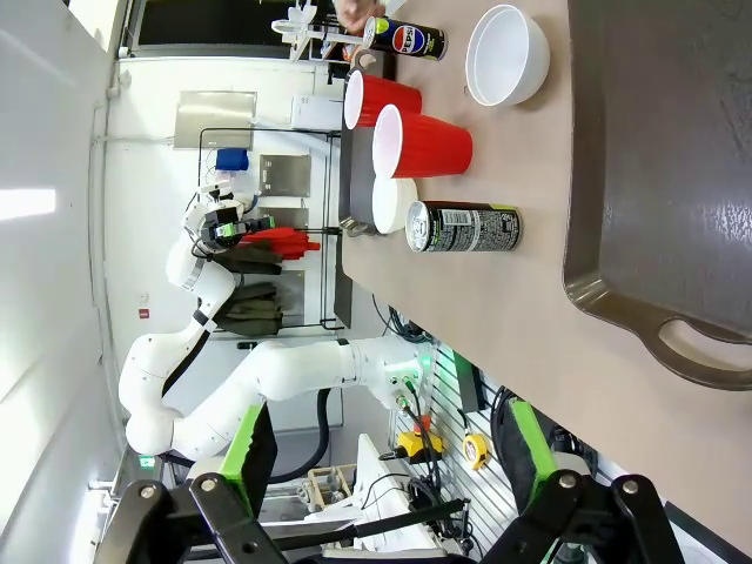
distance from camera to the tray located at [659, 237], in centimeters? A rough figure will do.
about 27 centimeters
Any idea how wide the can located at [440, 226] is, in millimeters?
about 48 millimeters
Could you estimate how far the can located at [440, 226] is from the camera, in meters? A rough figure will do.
about 0.40 meters
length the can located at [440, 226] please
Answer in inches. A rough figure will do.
about 5 inches
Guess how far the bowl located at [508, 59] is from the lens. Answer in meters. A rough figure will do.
about 0.42 meters
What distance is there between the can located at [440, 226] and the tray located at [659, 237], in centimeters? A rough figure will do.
about 20 centimeters
